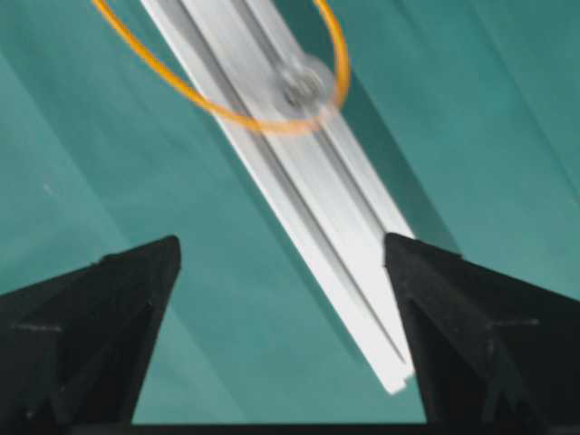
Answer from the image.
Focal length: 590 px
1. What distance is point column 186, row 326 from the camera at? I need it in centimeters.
36.4 centimeters
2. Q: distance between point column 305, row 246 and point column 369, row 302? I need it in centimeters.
5.2 centimeters
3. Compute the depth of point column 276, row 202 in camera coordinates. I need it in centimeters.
33.2 centimeters
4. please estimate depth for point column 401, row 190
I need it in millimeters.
361 millimeters
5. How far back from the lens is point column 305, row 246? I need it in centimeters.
33.9 centimeters
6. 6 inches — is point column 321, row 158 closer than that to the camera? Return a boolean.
false
